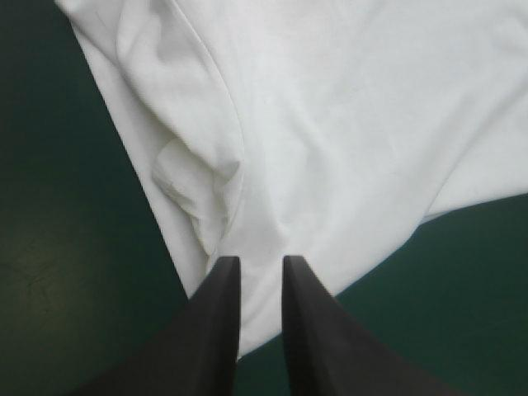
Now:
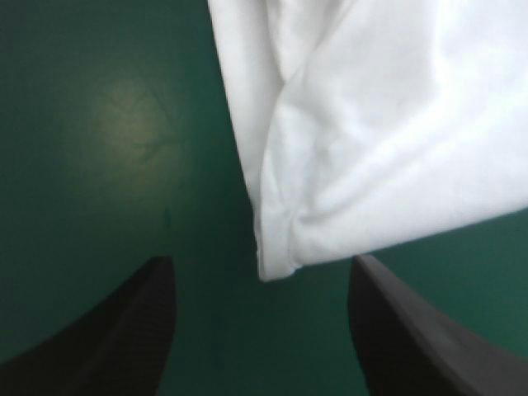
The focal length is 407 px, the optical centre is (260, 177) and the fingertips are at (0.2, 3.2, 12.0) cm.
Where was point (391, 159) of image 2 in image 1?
[274, 280]
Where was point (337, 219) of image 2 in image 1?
[254, 321]
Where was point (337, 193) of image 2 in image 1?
[251, 306]
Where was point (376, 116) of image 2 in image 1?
[260, 261]
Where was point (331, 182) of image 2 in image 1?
[246, 301]
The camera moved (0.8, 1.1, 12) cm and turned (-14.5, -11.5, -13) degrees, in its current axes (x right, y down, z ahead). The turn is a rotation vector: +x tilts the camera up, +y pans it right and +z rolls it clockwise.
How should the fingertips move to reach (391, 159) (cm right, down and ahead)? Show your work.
In image 1: (274, 280)
Lens distortion: small
Without the rotation = (274, 280) rotated by (14.5, 11.5, 13) degrees = (343, 186)
Disparity in x = 343 - 391 = -48 px
Pixels from centre = 343 - 260 = 83 px
Depth = (focal length * move right - pixels from centre * move ahead) / disparity = (407 * 0.8 - 83 * 12) / (-48) = (325.6 - 996) / (-48) = -670.4 / (-48) = 14.0 cm
Right of the camera = (x - centre x) * depth / focal length = (391 - 260) * 14.0 / 407 = 4.5 cm
Down from the camera = (y - centre y) * depth / focal length = (159 - 177) * 14.0 / 407 = -0.6 cm
From the fingertips = (right, down, depth) - fingertips = (4.5, -0.6, 14.0) - (0.2, 3.2, 12.0) = (4.3, -3.8, 2.0) cm
Would the fingertips close on that exact spot? no
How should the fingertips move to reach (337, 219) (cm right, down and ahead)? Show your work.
In image 1: (254, 321)
Lens distortion: small
Without the rotation = (254, 321) rotated by (14.5, 11.5, 13) degrees = (315, 218)
Disparity in x = 315 - 337 = -22 px
Pixels from centre = 315 - 260 = 55 px
Depth = (focal length * move right - pixels from centre * move ahead) / disparity = (407 * 0.8 - 55 * 12) / (-22) = (325.6 - 660) / (-22) = -334.4 / (-22) = 15.2 cm
Right of the camera = (x - centre x) * depth / focal length = (337 - 260) * 15.2 / 407 = 2.9 cm
Down from the camera = (y - centre y) * depth / focal length = (219 - 177) * 15.2 / 407 = 1.6 cm
From the fingertips = (right, down, depth) - fingertips = (2.9, 1.6, 15.2) - (0.2, 3.2, 12.0) = (2.7, -1.6, 3.2) cm
Would the fingertips close on that exact spot? no
